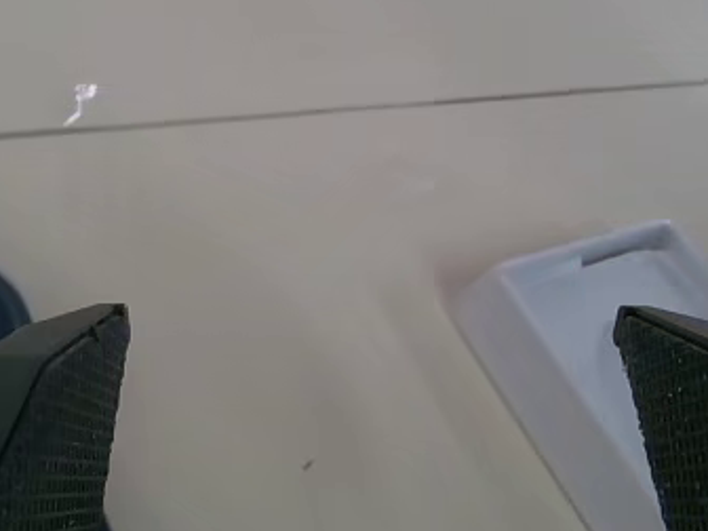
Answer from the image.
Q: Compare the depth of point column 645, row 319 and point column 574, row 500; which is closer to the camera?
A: point column 645, row 319
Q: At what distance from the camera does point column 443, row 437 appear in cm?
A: 20.0 cm
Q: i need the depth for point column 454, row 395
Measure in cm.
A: 21.0 cm
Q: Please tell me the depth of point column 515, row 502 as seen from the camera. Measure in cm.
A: 20.0 cm
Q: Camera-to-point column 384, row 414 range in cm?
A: 19.5 cm
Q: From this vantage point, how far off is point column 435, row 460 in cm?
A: 19.5 cm
